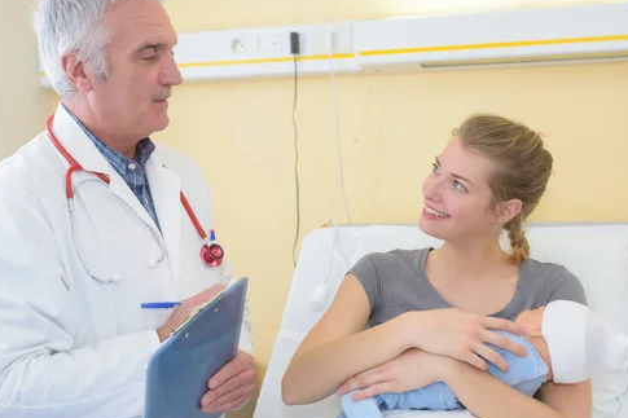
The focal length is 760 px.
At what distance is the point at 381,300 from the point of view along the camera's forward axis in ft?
5.78

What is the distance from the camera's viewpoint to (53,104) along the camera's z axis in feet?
8.96

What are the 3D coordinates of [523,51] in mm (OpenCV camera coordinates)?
(581, -437, 2095)

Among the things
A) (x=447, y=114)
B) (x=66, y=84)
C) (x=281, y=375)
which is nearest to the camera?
(x=66, y=84)

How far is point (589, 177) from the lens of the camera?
2.18 meters

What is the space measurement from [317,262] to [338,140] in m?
0.46

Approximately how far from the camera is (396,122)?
2.34m

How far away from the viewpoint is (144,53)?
1.52 m

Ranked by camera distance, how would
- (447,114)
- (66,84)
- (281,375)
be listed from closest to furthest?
1. (66,84)
2. (281,375)
3. (447,114)

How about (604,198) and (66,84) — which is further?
(604,198)

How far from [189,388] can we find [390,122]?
1.23m

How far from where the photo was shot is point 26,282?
1.33m

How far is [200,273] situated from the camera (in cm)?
169

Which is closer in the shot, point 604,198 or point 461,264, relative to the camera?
point 461,264

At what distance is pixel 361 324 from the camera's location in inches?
67.4

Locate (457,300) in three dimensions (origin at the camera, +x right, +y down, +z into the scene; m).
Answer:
(0.33, 0.21, 1.72)

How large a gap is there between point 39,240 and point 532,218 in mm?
1426

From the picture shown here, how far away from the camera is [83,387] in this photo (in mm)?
1328

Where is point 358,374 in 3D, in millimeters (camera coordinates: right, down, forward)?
(91, 341, 1558)

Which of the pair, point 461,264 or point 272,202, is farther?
point 272,202

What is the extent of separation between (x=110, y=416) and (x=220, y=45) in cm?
141

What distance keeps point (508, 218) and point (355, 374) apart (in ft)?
1.68

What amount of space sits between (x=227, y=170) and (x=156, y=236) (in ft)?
3.23
